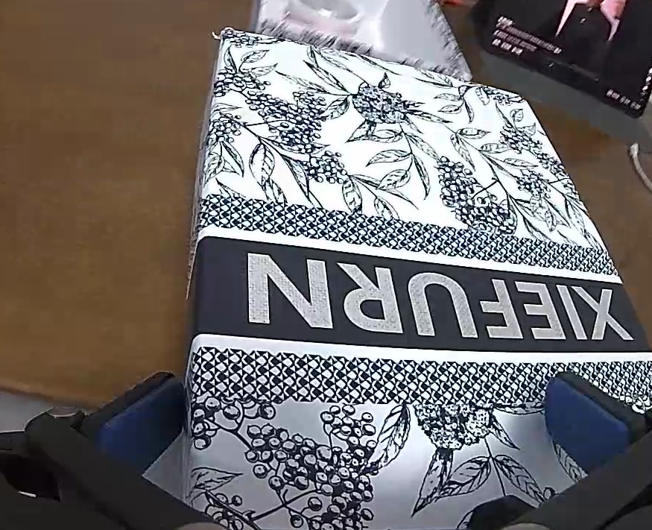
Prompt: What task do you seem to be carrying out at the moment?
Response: I seem to be gripping or handling a patterned, box-like item on a brown table.

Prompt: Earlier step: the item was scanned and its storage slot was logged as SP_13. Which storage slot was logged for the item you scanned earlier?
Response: Slot SP_13.

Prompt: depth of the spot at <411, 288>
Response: Approx. 6.0 inches

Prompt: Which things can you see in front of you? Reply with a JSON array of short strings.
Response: ["black and white box-like item with a plant print", "brown tabletop", "dark rectangular item with a picture", "white item at the top", "gripper fingers with blue pads"]

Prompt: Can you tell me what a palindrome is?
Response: A palindrome is a word or phrase that reads the same forwards and backwards, such as 'level'.

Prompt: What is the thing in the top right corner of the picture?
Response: It is a dark, flat, rectangular item with a picture and small pale text on it.

